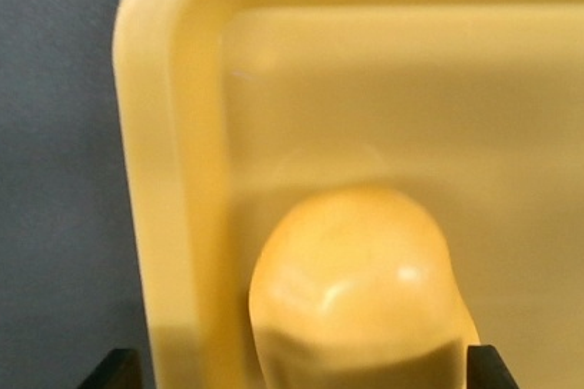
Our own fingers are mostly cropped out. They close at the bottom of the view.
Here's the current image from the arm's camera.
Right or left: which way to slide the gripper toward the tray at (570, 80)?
Easy: right.

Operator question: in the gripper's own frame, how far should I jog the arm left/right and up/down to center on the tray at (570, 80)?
Move 3.4 inches right and 3.6 inches up.

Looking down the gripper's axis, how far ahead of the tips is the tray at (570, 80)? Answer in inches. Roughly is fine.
Estimated 1 inch.

